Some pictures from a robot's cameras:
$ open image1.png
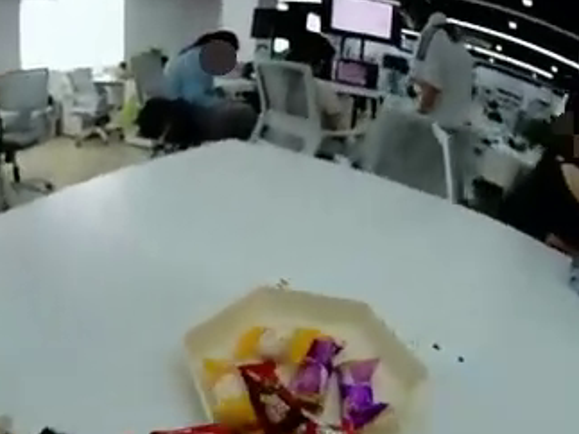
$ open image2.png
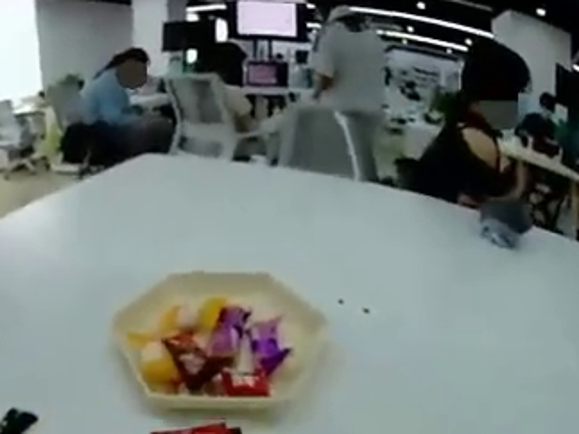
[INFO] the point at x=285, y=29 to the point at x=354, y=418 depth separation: 2.35m.
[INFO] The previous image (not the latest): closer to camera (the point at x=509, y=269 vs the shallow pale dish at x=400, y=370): The shallow pale dish at x=400, y=370.
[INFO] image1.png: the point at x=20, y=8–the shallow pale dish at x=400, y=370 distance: 5.31m.
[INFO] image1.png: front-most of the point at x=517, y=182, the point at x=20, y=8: The point at x=517, y=182.
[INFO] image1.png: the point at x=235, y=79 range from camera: 4.05m.
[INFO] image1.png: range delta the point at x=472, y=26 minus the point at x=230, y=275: 4.83m.
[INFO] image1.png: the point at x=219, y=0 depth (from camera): 6.29m.
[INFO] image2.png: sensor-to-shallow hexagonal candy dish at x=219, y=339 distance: 0.35m.
